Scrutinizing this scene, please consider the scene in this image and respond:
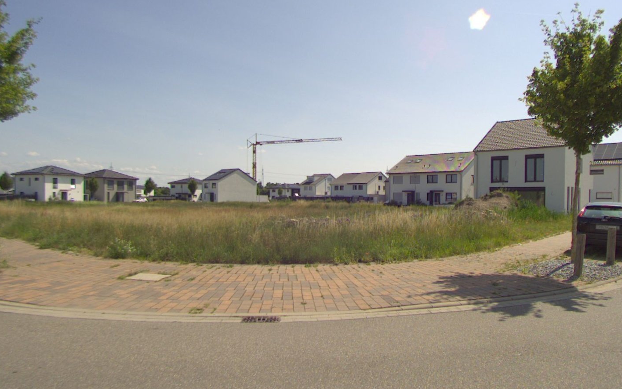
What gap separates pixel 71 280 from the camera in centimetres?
833

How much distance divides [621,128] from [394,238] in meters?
5.86

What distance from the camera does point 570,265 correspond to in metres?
9.18

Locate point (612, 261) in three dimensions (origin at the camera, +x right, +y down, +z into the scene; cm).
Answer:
(715, 154, 1003)

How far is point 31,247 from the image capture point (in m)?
12.9

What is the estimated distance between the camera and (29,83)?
11481 millimetres

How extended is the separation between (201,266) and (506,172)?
4115 centimetres

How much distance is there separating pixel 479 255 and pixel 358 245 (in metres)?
3.25

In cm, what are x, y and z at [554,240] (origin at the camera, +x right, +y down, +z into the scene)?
(866, 157, 1514)

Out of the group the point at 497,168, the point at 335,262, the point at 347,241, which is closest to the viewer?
the point at 335,262

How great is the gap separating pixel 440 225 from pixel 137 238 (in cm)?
964

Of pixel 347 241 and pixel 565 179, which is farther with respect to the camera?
pixel 565 179

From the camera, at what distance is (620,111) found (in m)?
8.93

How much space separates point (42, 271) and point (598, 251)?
46.3ft

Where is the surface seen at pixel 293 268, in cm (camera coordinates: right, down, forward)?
(-35, 151, 923)

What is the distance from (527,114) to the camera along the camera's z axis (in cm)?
1060

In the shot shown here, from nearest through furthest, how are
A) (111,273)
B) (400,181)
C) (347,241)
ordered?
(111,273), (347,241), (400,181)

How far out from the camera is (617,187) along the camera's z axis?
177 feet

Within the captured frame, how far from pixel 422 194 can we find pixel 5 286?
69.6 m

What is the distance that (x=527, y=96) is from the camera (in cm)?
1056

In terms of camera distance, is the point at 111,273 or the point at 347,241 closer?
the point at 111,273

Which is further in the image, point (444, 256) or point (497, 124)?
point (497, 124)

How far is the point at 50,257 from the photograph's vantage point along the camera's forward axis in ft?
35.8
